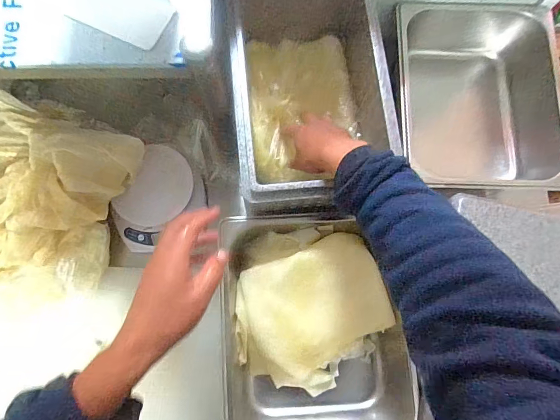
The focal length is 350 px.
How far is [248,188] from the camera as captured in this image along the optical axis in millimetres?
466

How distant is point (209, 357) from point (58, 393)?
0.33m

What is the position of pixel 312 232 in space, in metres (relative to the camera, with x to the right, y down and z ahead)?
(0.052, 0.035, 0.557)

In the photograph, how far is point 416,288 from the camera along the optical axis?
0.33 meters

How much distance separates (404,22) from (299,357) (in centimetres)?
56.8

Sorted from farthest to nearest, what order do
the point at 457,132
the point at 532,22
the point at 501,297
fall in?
the point at 457,132, the point at 532,22, the point at 501,297

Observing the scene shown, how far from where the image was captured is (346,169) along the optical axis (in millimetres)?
399

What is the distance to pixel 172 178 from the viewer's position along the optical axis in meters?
0.59

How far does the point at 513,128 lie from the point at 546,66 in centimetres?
11.2

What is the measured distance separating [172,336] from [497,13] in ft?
2.48

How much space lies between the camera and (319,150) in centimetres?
45.5

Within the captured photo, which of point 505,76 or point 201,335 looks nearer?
point 201,335

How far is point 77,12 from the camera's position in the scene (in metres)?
0.37

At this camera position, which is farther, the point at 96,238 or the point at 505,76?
the point at 505,76

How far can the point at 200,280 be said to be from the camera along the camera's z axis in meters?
0.34

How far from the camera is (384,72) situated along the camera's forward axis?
0.51m

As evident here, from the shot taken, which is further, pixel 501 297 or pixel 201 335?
pixel 201 335

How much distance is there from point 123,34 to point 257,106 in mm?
228

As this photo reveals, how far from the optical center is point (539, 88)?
63.5 cm

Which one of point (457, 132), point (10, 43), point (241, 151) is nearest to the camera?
point (10, 43)

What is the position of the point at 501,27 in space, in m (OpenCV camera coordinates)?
(0.406, -0.334, 0.659)

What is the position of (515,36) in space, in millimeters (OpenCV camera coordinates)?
(428, -316, 657)

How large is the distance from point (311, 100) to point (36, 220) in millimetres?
446
